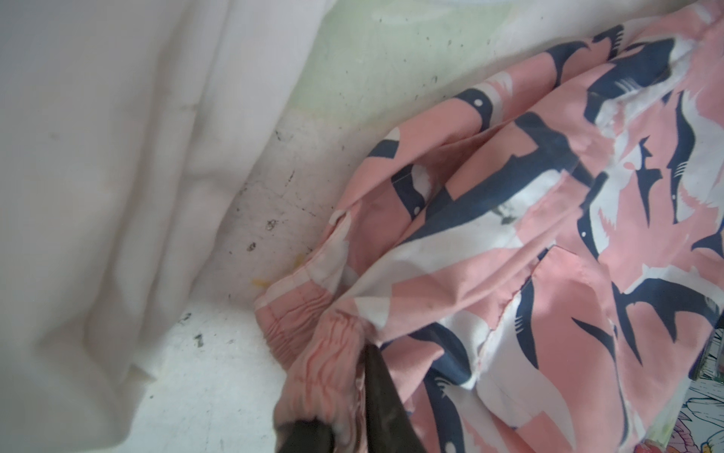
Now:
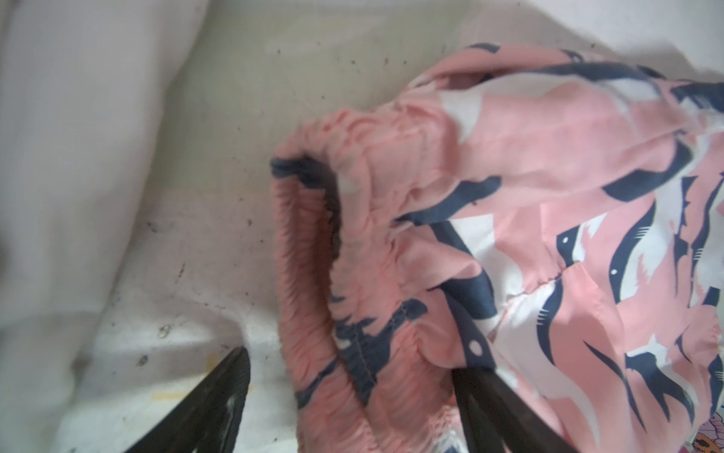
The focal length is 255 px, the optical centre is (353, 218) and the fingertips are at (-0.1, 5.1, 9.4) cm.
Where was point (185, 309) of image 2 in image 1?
[288, 210]
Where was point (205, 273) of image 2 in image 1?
[306, 183]
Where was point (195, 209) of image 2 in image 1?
[308, 128]
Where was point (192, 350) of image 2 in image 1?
[287, 246]
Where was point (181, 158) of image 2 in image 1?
[306, 86]
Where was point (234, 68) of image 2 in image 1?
[350, 26]
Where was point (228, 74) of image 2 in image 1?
[346, 30]
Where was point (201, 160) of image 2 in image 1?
[319, 90]
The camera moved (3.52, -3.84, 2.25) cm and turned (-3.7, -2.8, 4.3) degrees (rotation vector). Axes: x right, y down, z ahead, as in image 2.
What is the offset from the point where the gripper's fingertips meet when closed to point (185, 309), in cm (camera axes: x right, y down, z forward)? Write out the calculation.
Same point in image 1: (288, 210)
Lens distortion: small
With the camera's turn undone = (288, 210) rotated by (3.7, 2.8, -4.3) degrees = (300, 198)
Shift in x = 300 - 185 = 115 px
Pixels from centre = 300 - 353 = -53 px
Depth = (focal length * move right - pixels from centre * move ahead) / shift = (255 * 3.52 - (-53) * 2.25) / 115 = (897.6 - (-119.25)) / 115 = 1016.85 / 115 = 8.8 cm
Right of the camera: about -5.8 cm
Down from the camera: about 3.0 cm
Offset = (right, down, depth) - fingertips = (-5.8, 3.0, 8.8) - (-0.1, 5.1, 9.4) = (-5.7, -2.1, -0.6) cm
Between the fingers? no
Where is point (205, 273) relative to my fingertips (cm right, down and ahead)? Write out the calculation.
Same point in image 1: (306, 183)
Lens distortion: small
With the camera's turn undone = (306, 183) rotated by (3.7, 2.8, -4.3) degrees = (315, 170)
Shift in x = 315 - 205 = 110 px
Pixels from centre = 315 - 353 = -38 px
Depth = (focal length * move right - pixels from centre * move ahead) / shift = (255 * 3.52 - (-38) * 2.25) / 110 = (897.6 - (-85.5)) / 110 = 983.1 / 110 = 8.9 cm
Right of the camera = (x - centre x) * depth / focal length = (205 - 353) * 8.9 / 255 = -5.2 cm
Down from the camera = (y - centre y) * depth / focal length = (273 - 218) * 8.9 / 255 = 1.9 cm
Offset = (right, down, depth) - fingertips = (-5.2, 1.9, 8.9) - (-0.1, 5.1, 9.4) = (-5.1, -3.2, -0.5) cm
Between the fingers? no
